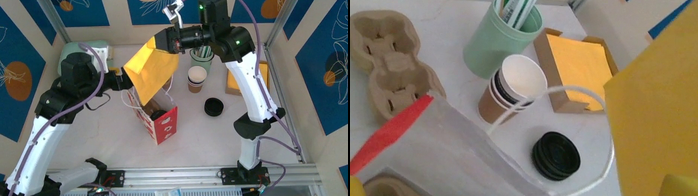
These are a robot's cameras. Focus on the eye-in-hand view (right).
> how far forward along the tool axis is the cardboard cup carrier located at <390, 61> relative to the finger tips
354 millimeters
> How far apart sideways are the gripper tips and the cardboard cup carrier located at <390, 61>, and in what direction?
left: 185 millimeters
